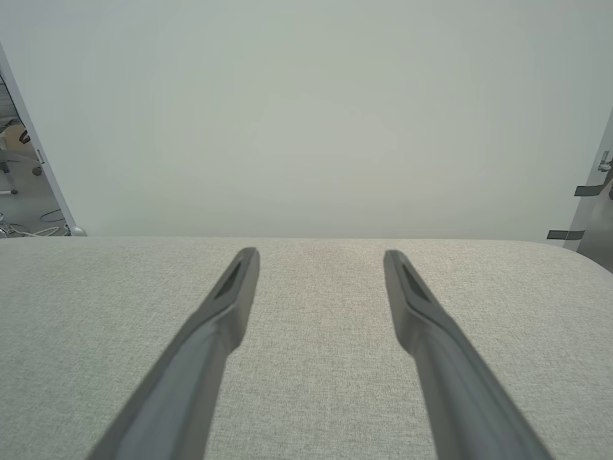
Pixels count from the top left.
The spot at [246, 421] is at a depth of 22 centimetres.
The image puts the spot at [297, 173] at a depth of 64 centimetres.
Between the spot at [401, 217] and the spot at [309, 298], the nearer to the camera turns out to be the spot at [309, 298].
